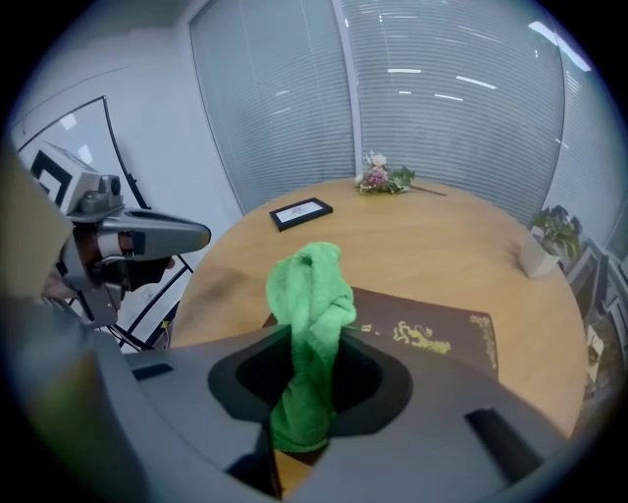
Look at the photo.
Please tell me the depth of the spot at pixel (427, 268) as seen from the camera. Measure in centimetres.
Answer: 20.3 cm
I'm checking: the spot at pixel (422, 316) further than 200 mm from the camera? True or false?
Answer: false
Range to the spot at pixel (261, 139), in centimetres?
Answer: 76.7 cm
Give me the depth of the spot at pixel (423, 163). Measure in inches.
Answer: 21.1 in
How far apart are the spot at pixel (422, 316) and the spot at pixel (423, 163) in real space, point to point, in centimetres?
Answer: 75.1 cm
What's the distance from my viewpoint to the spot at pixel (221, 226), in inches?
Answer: 54.2 in
